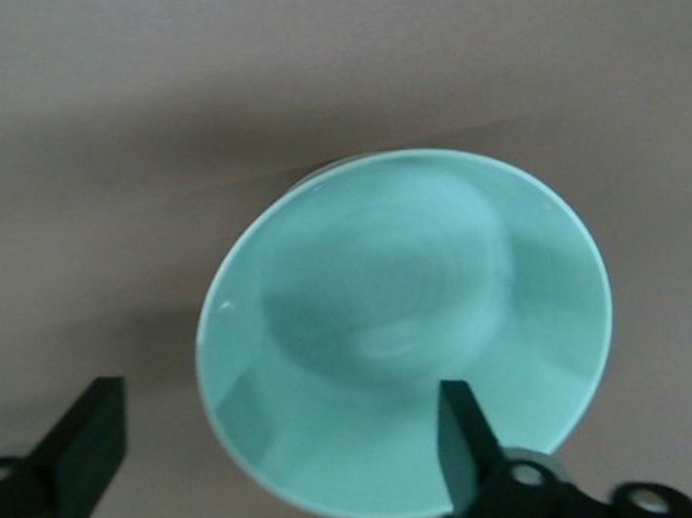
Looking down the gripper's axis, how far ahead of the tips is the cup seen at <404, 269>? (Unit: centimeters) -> 3.4 cm
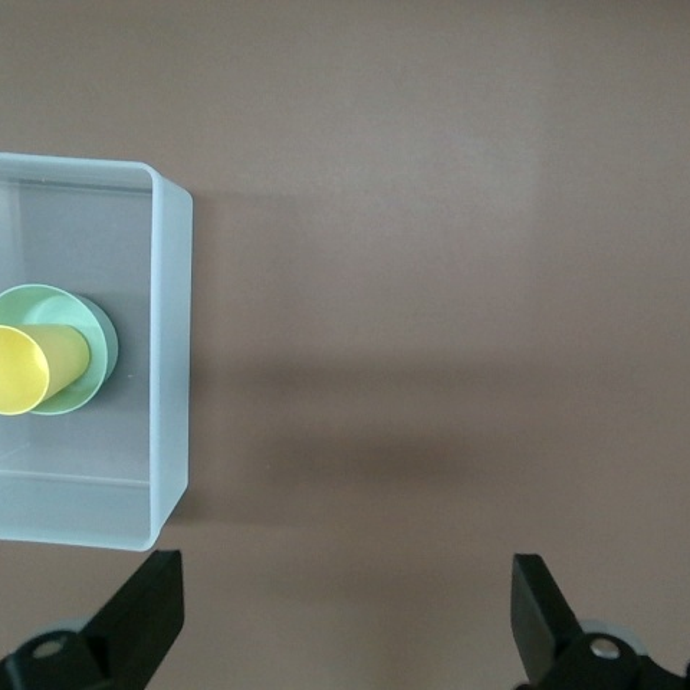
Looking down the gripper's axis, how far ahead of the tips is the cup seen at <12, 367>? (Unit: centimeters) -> 29.5 cm
